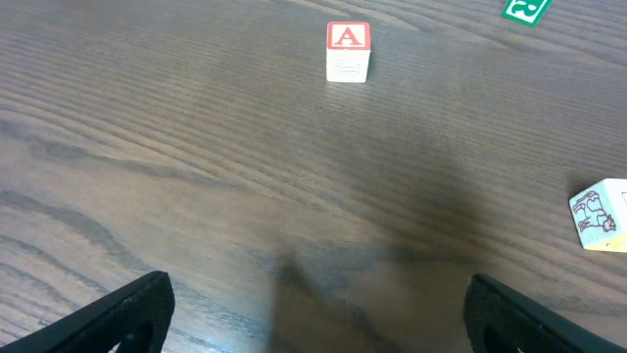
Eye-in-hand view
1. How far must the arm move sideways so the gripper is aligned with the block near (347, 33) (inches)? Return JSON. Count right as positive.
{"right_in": 0.9}
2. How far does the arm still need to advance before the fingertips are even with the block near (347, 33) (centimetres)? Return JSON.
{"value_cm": 17.3}
